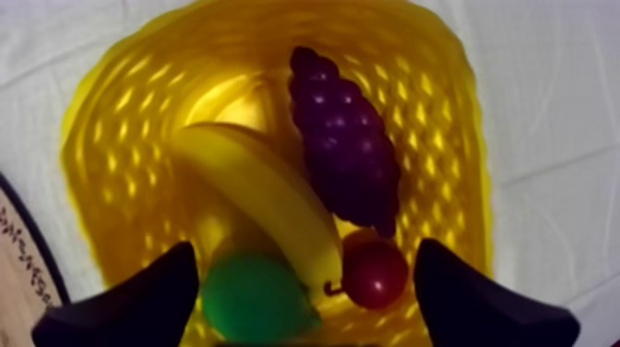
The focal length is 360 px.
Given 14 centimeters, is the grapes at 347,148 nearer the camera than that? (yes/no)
No

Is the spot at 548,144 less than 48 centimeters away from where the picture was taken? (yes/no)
Yes

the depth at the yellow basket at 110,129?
14.7 centimeters

